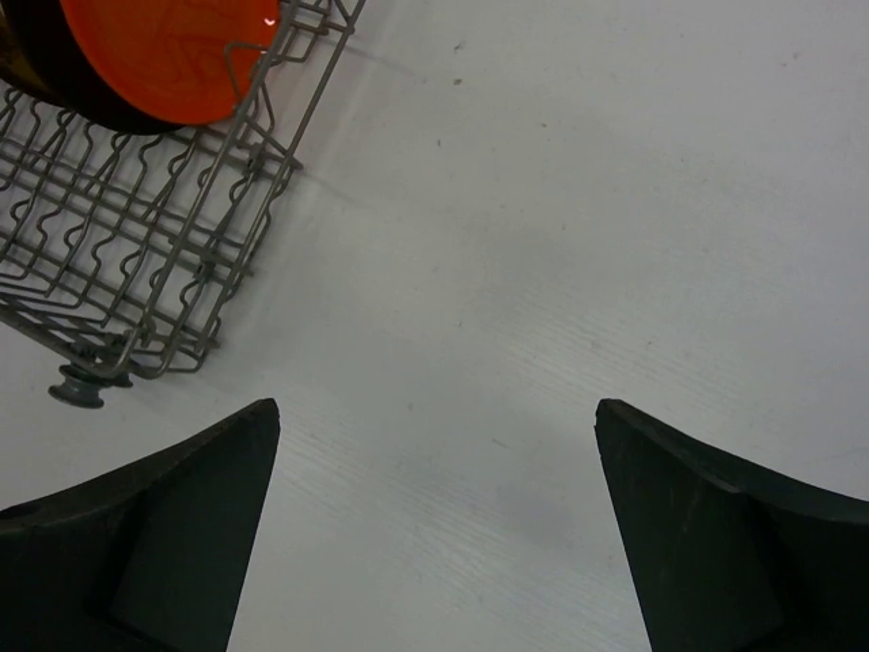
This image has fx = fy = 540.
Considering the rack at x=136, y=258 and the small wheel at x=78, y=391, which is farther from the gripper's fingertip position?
the rack

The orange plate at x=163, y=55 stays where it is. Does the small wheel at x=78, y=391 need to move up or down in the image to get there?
up

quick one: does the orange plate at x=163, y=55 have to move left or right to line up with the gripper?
right

